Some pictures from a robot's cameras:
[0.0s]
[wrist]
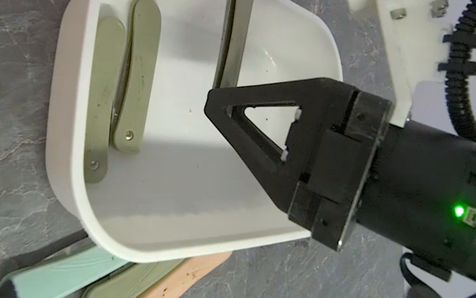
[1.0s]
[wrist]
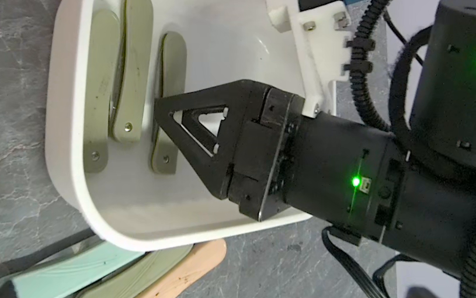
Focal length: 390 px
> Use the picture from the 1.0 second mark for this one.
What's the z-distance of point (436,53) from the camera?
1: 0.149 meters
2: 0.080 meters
1
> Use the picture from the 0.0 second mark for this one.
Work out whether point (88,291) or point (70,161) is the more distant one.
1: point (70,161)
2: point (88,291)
2
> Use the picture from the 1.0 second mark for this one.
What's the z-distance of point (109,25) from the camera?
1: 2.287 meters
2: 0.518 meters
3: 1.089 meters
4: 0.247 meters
4
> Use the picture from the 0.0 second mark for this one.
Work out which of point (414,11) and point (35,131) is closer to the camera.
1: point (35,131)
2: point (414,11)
2
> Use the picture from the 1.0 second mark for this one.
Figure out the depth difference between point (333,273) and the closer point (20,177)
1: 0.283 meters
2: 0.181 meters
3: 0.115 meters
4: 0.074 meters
1
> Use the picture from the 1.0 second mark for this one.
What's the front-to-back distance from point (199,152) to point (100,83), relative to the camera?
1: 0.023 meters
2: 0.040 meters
2
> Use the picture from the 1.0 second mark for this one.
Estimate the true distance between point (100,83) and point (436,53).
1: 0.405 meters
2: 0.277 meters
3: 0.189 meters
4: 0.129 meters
3
